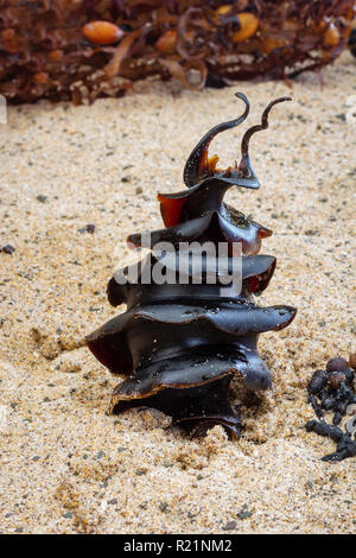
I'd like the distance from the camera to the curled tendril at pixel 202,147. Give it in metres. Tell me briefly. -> Relative to the camera, the curled tendril at pixel 202,147 sits at a depth of 0.507m.
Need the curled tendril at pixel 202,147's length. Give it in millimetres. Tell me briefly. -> The maximum extent of the curled tendril at pixel 202,147 is roughly 50mm.
